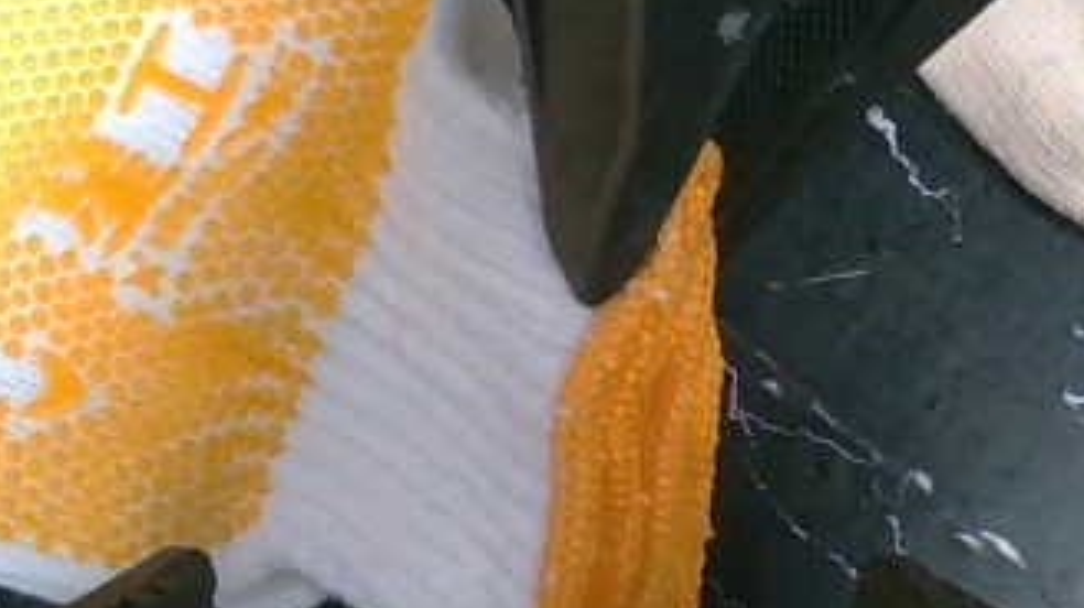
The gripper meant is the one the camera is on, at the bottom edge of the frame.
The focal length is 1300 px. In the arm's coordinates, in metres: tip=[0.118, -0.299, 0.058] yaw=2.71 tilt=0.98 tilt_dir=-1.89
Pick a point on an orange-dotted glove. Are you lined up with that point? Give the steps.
Orange-dotted glove: at (77, 80)
Where the gripper would land, going straight down: (542, 582)
Gap right in the image ≈ -0.082 m
Gap up in the image ≈ 0.079 m
Image right, in the arm's axes = (cos(yaw), sin(yaw)) = (cos(2.71), sin(2.71)) = (-0.908, 0.418)
Image up, in the arm's axes = (-sin(yaw), cos(yaw)) = (-0.418, -0.908)
Move = gap right * image right + gap up * image up = -0.082 * (-0.908, 0.418) + 0.079 * (-0.418, -0.908) = (0.041, -0.106) m
New position = tip + move = (0.118, -0.299) + (0.041, -0.106) = (0.159, -0.405) m
Length of the move = sqrt(0.041^2 + (-0.106)^2) = 0.114 m
Lined up (within 0.02 m)? 0.114 >= 0.02, so no
